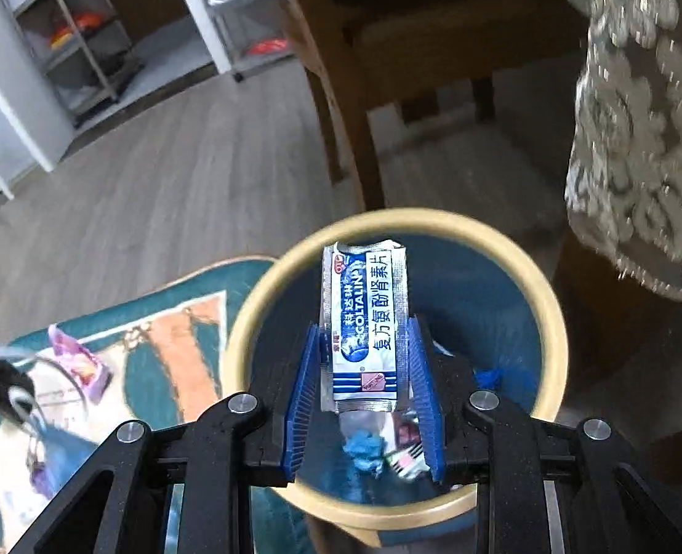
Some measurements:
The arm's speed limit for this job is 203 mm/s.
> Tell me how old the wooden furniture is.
Can't tell from the photo.
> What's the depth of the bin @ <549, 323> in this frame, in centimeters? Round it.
24cm.
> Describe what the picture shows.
A two-jawed gripper holds a small printed packet over an open bin on a grey wood-look floor, next to a patterned rug.
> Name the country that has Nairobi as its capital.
Nairobi is the capital of Kenya.
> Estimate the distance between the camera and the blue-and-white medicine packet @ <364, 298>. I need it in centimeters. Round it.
12cm.
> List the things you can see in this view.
A gripper, a silver and blue packet, a bin with some litter in it, a patterned rug, wooden furniture, shelves and a lacy cloth are in view.
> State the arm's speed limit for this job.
The arm's speed limit is 203 mm/s.
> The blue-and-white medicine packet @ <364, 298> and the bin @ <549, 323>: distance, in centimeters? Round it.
18cm.
